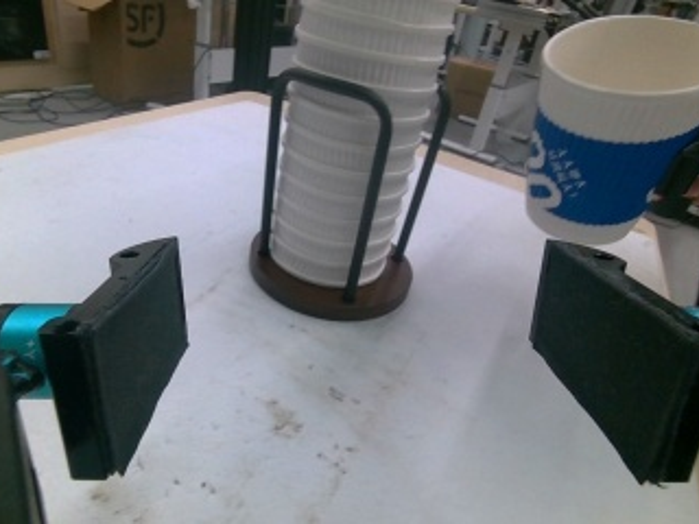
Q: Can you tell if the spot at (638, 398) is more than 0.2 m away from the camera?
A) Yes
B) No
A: B
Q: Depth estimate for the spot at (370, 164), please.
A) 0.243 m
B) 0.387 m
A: A
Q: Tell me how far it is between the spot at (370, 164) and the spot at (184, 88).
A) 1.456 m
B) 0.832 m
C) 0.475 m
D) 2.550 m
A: D
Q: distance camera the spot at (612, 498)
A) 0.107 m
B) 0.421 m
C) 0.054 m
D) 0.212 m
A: D
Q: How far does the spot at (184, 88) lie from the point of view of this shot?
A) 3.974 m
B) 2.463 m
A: B
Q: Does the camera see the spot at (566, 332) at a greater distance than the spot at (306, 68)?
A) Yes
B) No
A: B
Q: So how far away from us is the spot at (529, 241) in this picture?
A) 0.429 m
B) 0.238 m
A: A
